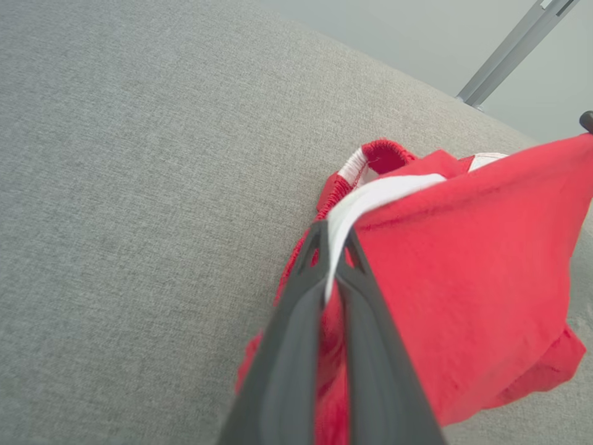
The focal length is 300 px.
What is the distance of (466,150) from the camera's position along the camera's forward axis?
0.294 meters

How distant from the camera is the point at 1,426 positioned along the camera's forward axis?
12.2cm

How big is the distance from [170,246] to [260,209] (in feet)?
0.182

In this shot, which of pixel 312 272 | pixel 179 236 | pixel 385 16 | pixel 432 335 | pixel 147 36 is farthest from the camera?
pixel 385 16

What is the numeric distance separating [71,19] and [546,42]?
0.759m

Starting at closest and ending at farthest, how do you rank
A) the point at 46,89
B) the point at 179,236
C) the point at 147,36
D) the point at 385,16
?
the point at 179,236, the point at 46,89, the point at 147,36, the point at 385,16

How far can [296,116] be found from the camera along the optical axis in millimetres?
244

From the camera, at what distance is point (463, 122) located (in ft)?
1.090

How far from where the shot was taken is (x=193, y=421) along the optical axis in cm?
13.9

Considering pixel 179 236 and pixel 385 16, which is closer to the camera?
pixel 179 236

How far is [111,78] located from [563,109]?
868 millimetres

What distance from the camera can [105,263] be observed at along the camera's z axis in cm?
15.6

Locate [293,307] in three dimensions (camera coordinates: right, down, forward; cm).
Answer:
(-0.1, 1.9, 7.0)

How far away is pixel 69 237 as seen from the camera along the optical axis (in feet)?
0.518

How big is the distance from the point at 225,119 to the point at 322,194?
93mm

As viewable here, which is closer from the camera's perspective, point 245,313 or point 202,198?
point 245,313

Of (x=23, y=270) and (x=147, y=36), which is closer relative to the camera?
(x=23, y=270)

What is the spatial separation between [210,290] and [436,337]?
0.113 m

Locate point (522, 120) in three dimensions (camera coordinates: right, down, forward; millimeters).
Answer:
(546, -248, 668)

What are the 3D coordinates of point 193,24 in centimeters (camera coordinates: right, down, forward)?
(-9.4, -18.1, 27.3)

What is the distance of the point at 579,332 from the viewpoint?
217mm

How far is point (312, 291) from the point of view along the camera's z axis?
74 millimetres

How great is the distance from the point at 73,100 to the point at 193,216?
11.3 cm
